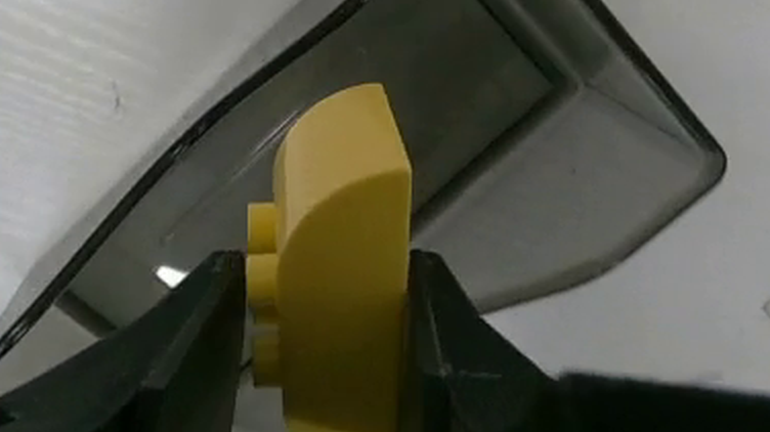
Q1. Which way is the smoky dark grey container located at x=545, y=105, left or right of the gripper jaws?
A1. Right

Q2. Is the smoky dark grey container still farther away than 3 centimetres along the line the tool tip is pointing? Yes or no?
A2. Yes

Q3. How far am I from the yellow lego, measured at the fingertips? [centimetres]
A3. 3.7 centimetres

